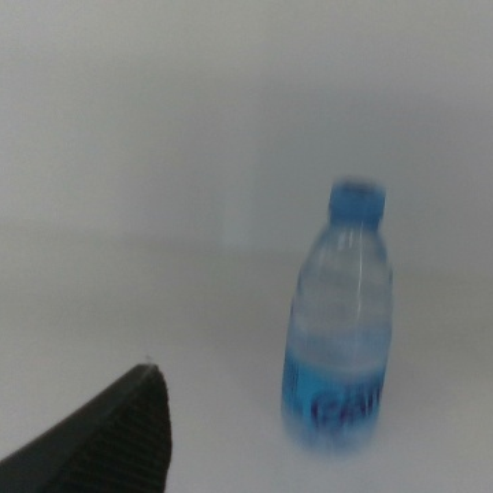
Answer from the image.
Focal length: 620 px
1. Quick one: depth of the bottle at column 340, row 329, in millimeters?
In camera coordinates, the bottle at column 340, row 329 has a depth of 357mm.
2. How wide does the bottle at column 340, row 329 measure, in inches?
The bottle at column 340, row 329 measures 2.4in across.
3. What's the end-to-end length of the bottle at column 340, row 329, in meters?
Along its longest axis, the bottle at column 340, row 329 measures 0.164m.
